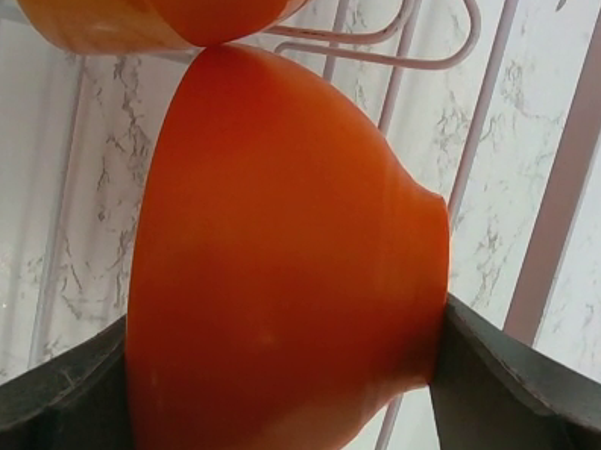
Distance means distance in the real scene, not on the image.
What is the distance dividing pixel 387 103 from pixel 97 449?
200mm

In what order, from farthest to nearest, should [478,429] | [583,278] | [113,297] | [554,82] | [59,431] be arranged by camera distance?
[583,278] > [554,82] > [113,297] > [478,429] > [59,431]

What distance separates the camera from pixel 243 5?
0.344ft

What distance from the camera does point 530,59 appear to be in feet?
0.996

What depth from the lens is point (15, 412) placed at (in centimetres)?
7.5

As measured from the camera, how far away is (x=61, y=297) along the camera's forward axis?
7.89 inches

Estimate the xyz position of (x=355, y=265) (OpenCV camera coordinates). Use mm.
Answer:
(10, 7, 108)

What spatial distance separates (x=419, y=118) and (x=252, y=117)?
177mm

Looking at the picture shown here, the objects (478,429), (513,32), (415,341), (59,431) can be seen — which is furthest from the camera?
(513,32)

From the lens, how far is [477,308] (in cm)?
34.0

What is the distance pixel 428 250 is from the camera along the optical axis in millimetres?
122

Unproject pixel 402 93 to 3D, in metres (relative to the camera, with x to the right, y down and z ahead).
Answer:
(0.045, -0.058, 0.261)

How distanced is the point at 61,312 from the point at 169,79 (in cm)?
8.7

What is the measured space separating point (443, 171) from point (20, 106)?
191 millimetres

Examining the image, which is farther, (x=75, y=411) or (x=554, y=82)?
(x=554, y=82)

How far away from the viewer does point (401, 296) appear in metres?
0.115

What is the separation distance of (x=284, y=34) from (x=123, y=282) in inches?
4.18

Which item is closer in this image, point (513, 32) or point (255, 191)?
point (255, 191)

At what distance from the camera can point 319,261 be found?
10.5 cm

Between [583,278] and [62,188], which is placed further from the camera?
[583,278]

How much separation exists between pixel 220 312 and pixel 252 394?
16 mm

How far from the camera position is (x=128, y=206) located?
0.672ft

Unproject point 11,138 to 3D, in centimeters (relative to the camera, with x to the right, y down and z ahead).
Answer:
(-8.7, -2.6, 17.8)
